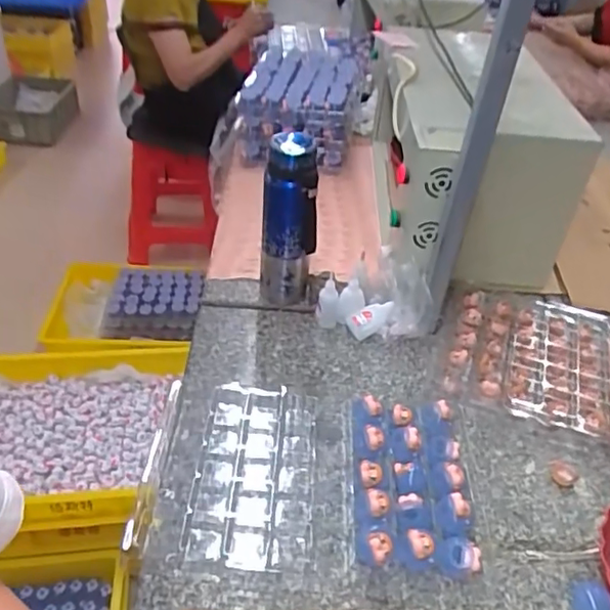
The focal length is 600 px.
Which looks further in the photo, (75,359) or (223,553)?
(75,359)

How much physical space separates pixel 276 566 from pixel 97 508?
0.665 metres

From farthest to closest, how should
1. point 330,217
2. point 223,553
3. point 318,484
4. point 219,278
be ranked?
1. point 330,217
2. point 219,278
3. point 318,484
4. point 223,553

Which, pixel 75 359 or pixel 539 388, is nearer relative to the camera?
pixel 539 388

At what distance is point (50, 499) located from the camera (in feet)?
3.799

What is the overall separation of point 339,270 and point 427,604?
24.30 inches

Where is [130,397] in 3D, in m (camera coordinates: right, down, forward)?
(-0.420, 0.223, 1.454)

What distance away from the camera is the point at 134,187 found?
2.399 meters

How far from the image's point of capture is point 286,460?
76.4cm

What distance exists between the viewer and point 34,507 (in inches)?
46.13

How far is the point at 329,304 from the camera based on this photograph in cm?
98.0

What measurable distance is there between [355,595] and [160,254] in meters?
1.968

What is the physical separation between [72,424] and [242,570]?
34.41 inches

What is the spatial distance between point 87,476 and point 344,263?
0.694 m

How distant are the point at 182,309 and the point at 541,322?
48.98 inches

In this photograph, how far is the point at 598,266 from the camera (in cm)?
117.5

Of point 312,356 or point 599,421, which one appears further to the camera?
point 312,356

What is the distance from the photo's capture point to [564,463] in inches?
31.71

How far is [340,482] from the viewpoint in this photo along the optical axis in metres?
0.748

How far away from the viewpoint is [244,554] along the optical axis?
662 millimetres

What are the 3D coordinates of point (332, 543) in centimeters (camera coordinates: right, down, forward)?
(3.1, 27.0, 68.1)

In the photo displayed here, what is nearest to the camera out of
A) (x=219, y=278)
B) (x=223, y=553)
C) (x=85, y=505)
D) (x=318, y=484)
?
(x=223, y=553)

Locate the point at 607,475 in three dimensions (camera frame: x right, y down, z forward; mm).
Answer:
(395, 222, 789)
